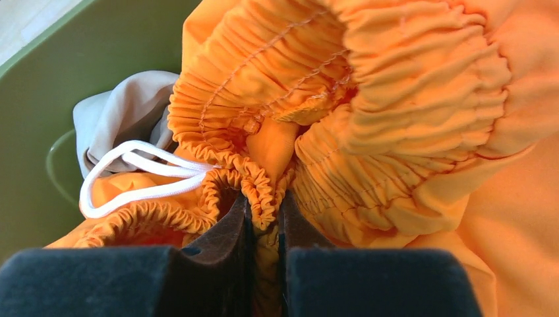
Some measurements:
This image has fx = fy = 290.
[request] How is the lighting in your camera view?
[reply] Bright and fairly even
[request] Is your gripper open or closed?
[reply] Closed, or nearly so, pinching the fabric
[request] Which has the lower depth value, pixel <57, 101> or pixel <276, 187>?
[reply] Pixel <276, 187>
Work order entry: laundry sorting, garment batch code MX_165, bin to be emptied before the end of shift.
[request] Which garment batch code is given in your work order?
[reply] The garment batch code is MX_165.
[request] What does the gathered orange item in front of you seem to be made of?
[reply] It seems to be made of a smooth woven fabric.
